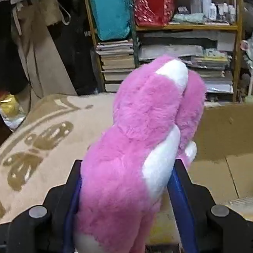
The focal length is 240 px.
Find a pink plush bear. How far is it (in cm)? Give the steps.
Location: (144, 158)
Opposite edges: (96, 140), (169, 177)
Size in pixels = sqrt((169 - 96)**2 + (177 - 140)**2) = 82 px
Actual size ~ 3.6 cm
Distance from the camera = focal length * actual size / size in pixels = 240 * 3.6 / 82 = 10.5 cm
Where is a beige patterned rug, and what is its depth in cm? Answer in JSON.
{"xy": [39, 162], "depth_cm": 43.7}
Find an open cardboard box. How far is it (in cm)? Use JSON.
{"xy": [252, 162], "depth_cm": 35.5}
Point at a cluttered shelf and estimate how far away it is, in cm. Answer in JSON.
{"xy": [171, 15], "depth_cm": 100.5}
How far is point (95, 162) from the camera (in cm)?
9.9
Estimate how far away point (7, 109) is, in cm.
110.8
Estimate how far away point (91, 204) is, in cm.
8.4
